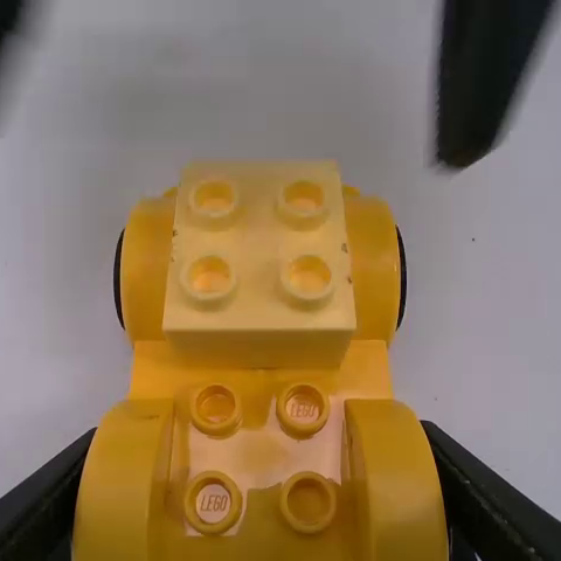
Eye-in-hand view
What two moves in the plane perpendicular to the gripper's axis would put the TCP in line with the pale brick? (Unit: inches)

left 0.0 inches and up 1.5 inches

